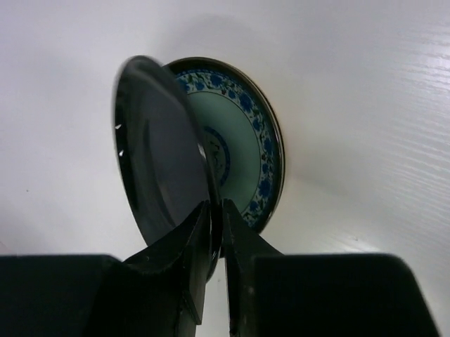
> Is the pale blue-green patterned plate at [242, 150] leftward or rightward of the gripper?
right
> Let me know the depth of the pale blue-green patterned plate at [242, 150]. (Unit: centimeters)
19.6 centimetres
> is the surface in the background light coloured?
Yes, it's a whitish surface.
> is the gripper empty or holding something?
Holding something
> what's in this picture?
A black gripper is holding a dark round dish on edge, partly covering a pale green plate with a blue patterned rim on a whitish surface.
